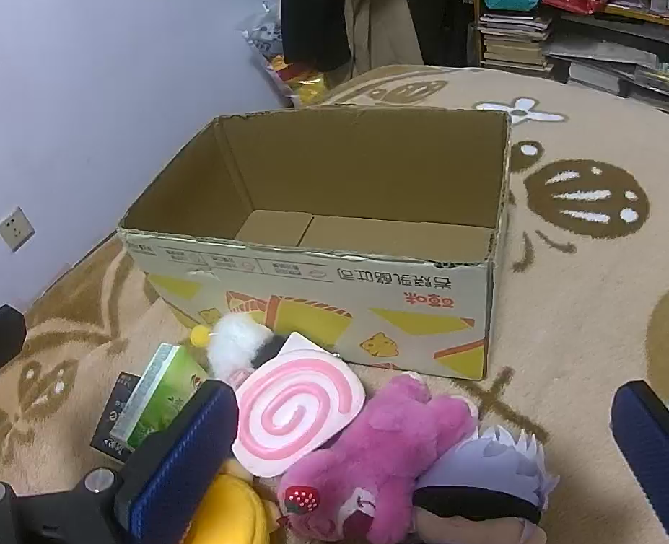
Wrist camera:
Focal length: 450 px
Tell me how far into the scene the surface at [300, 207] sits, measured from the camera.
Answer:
The depth of the surface at [300, 207] is 41.1 cm.
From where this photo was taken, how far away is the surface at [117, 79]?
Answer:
Measured from the camera, the surface at [117, 79] is 102.3 cm away.
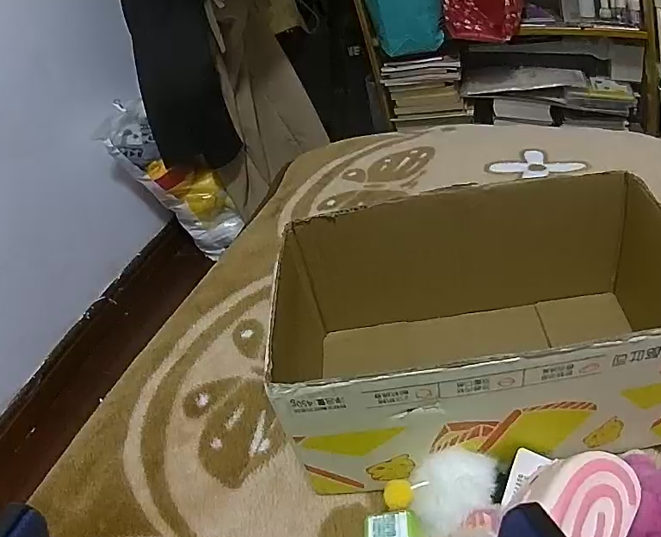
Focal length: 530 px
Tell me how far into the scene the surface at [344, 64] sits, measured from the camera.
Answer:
The depth of the surface at [344, 64] is 132.5 cm.
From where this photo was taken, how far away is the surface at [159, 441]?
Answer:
Measured from the camera, the surface at [159, 441] is 38.2 cm away.
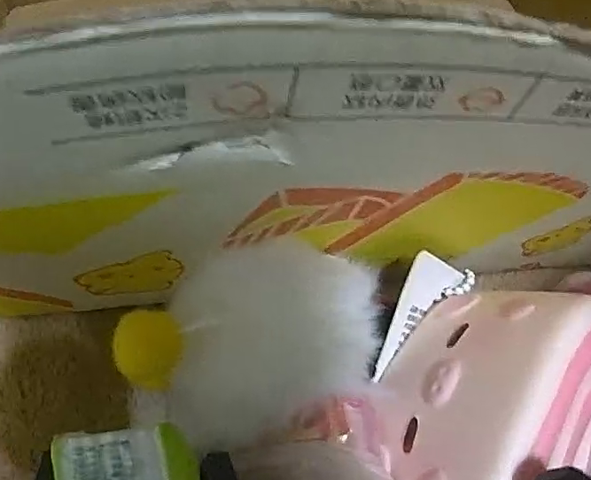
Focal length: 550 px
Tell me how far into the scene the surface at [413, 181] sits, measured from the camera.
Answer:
The depth of the surface at [413, 181] is 11.0 cm.
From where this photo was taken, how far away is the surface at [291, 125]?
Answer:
Measured from the camera, the surface at [291, 125] is 8.5 cm away.
